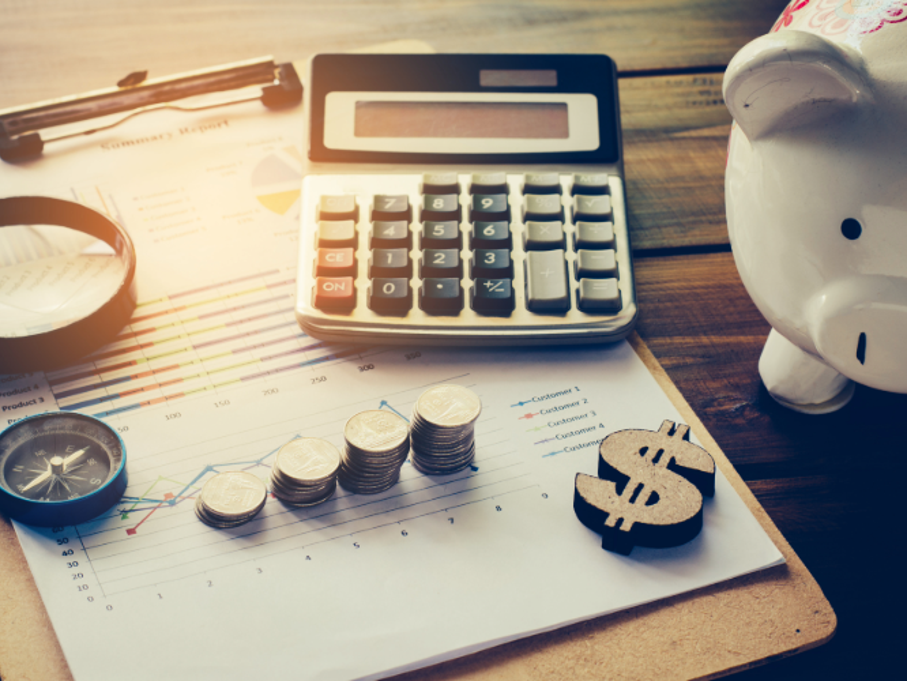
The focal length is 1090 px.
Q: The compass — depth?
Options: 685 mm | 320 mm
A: 320 mm
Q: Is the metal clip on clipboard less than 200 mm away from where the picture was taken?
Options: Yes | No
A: No
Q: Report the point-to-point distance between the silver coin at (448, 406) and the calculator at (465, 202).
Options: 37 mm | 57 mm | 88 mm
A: 88 mm
